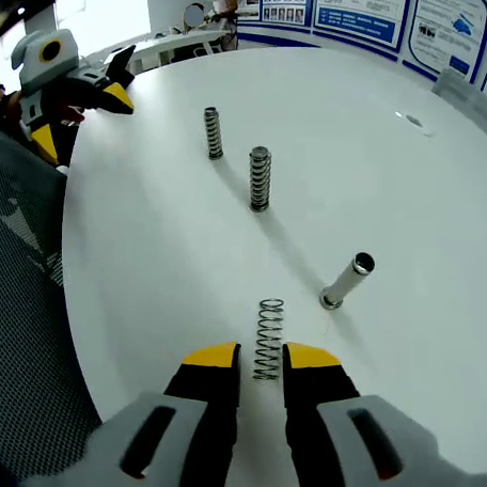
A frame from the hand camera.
Tell me how far it is between the loose spring at (268, 341) and the bare pin at (347, 279). Report lengths in millimeters. Spell it out.
Answer: sixty-three millimetres
How much jaw opening does the loose spring require, in millimeters? Spell it out.
Answer: sixteen millimetres
